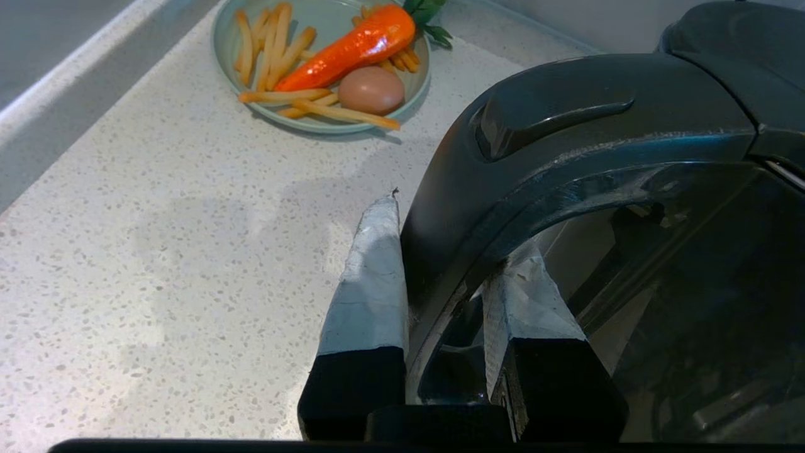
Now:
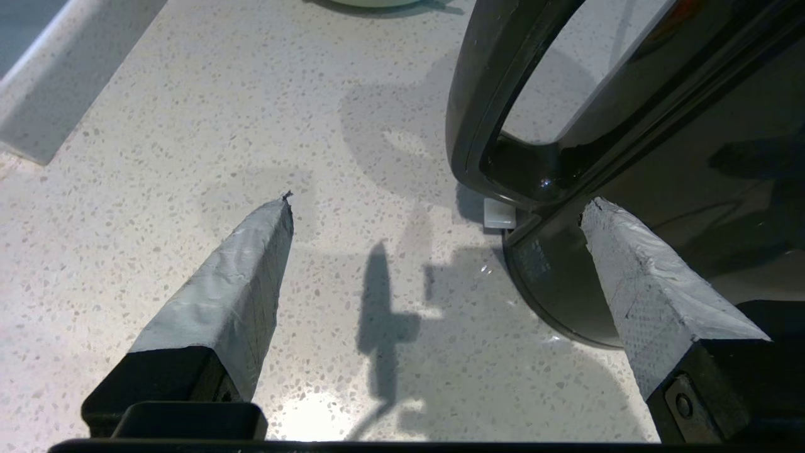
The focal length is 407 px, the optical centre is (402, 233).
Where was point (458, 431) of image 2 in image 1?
out of view
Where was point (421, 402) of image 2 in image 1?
out of view
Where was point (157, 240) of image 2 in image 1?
[63, 357]
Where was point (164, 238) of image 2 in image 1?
[72, 354]
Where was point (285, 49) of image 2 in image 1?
[229, 163]
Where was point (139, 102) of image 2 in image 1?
[68, 204]
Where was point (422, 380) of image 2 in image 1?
out of view
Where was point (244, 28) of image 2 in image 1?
[190, 138]
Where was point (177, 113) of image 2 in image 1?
[107, 219]
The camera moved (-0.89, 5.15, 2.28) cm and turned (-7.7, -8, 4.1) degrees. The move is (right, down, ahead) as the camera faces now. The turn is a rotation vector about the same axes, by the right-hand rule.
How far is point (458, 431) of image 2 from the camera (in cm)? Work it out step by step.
Same point in image 1: out of view, so can't triangulate
Estimated depth ~ 24.4 cm
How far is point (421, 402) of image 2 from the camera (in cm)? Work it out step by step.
Same point in image 1: out of view, so can't triangulate
Estimated depth ~ 24.9 cm
